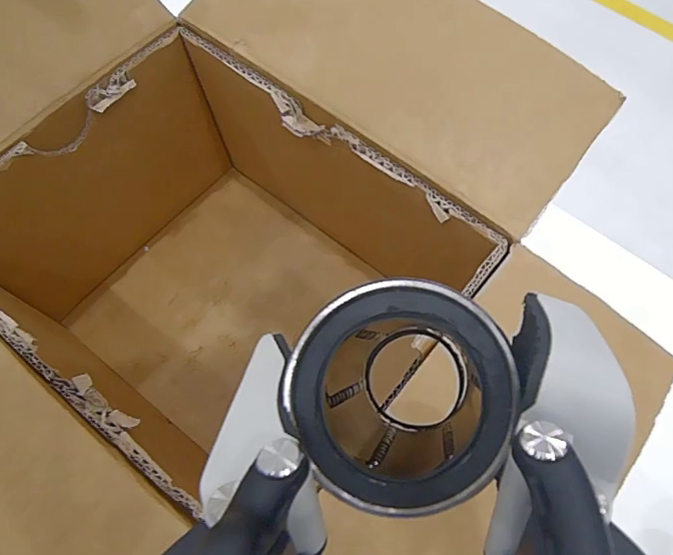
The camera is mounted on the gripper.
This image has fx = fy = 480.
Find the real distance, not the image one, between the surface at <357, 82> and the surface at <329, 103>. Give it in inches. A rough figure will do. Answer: ~1 inch
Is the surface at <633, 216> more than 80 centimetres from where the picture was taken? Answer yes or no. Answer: yes
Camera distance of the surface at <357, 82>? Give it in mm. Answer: ~337 millimetres
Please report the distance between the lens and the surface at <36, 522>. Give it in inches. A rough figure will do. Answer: ~9 inches
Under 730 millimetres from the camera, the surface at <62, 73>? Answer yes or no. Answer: yes
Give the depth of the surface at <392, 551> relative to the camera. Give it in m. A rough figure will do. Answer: ~0.21 metres
